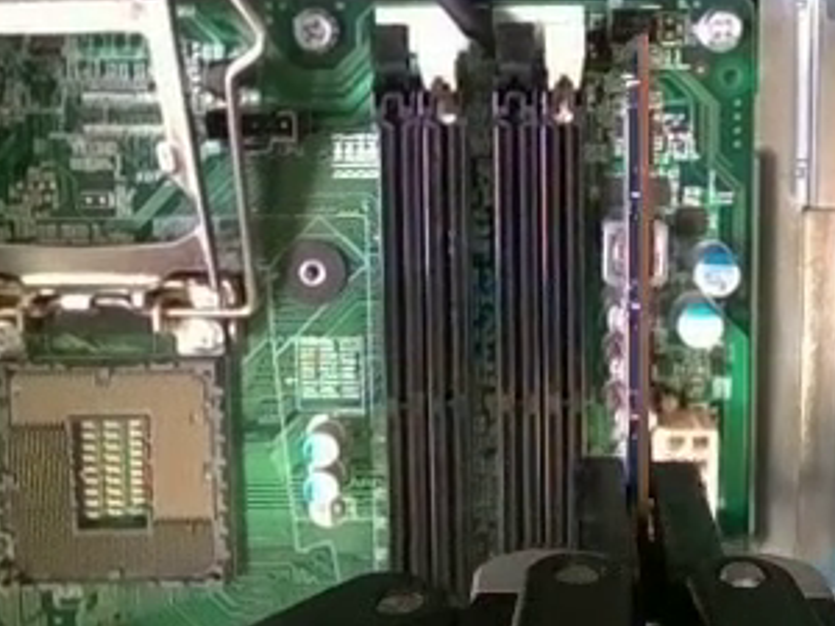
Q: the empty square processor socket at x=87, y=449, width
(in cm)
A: 4.0 centimetres
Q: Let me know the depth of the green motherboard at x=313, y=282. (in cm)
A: 20.0 centimetres
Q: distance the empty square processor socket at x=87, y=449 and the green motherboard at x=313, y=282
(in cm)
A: 5.2 centimetres
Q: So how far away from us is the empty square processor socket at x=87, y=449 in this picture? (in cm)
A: 20.1 centimetres
